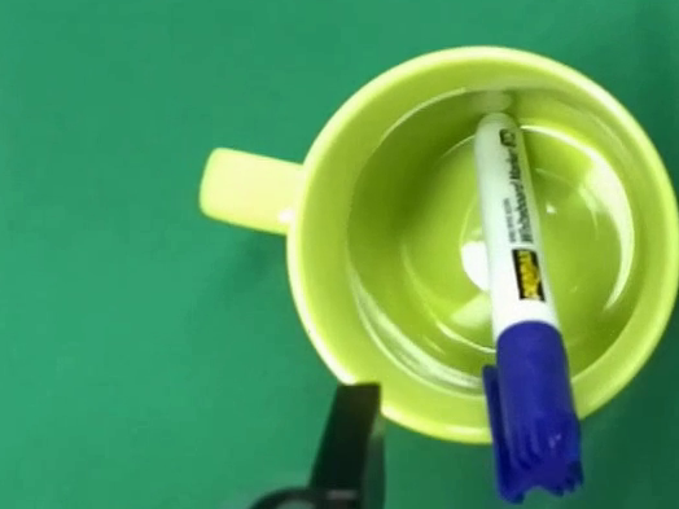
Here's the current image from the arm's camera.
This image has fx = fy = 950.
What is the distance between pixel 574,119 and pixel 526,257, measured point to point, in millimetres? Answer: 41 mm
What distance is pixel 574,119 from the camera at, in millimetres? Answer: 234 mm
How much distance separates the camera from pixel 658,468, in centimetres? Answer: 28.5 cm
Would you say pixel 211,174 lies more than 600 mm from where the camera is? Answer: No
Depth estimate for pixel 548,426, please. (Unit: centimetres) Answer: 18.1 cm
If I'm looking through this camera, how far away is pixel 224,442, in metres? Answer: 0.325 m
